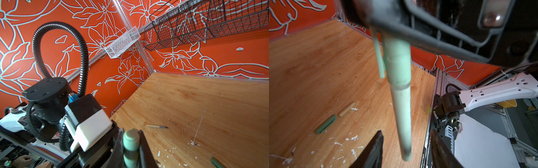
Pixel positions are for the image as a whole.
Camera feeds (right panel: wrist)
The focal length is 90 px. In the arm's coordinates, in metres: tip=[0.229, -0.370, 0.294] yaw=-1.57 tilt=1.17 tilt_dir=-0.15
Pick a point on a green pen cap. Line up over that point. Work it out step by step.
Green pen cap: pixel (326, 126)
Spot straight below the gripper: (376, 153)
Offset right in the image ≈ -0.163 m
Offset up in the image ≈ 0.060 m
Image right, in the arm's axes = (cos(yaw), sin(yaw)) = (cos(-1.57), sin(-1.57)) = (0.001, -1.000)
Image up, in the arm's axes = (-sin(yaw), cos(yaw)) = (1.000, 0.001)
Move = offset right · image right + offset up · image up = -0.163 · (0.001, -1.000) + 0.060 · (1.000, 0.001) = (0.060, 0.163) m
Goal = tip + move = (0.229, -0.370) + (0.060, 0.163) = (0.289, -0.207) m
Distance to move = √(0.060² + 0.163²) = 0.174 m
Lined up already (within 0.02 m)? 0.174 ≥ 0.02, so no
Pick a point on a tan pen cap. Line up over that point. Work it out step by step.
Tan pen cap: pixel (346, 109)
Spot straight below the gripper: (376, 153)
Offset right in the image ≈ -0.124 m
Offset up in the image ≈ 0.114 m
Image right, in the arm's axes = (cos(yaw), sin(yaw)) = (cos(-1.57), sin(-1.57)) = (0.001, -1.000)
Image up, in the arm's axes = (-sin(yaw), cos(yaw)) = (1.000, 0.001)
Move = offset right · image right + offset up · image up = -0.124 · (0.001, -1.000) + 0.114 · (1.000, 0.001) = (0.114, 0.124) m
Goal = tip + move = (0.229, -0.370) + (0.114, 0.124) = (0.343, -0.246) m
Distance to move = √(0.114² + 0.124²) = 0.168 m
Lined up already (within 0.02 m)? 0.168 ≥ 0.02, so no
